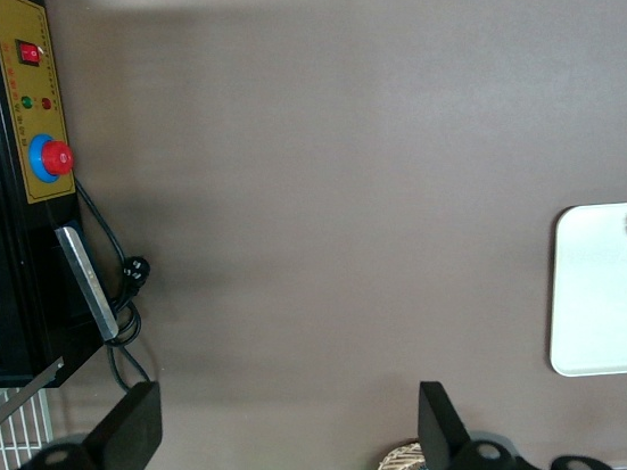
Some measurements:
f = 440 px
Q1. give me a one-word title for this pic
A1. workspace

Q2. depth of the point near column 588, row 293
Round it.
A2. 60 centimetres

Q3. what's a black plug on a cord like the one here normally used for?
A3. connecting a device to power

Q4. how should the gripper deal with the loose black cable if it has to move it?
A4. grip it gently and lift it slowly so it doesn't snag or get yanked.

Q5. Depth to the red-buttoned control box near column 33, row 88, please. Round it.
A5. 50 centimetres

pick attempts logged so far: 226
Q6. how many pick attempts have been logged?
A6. 226 pick attempts have been logged so far.

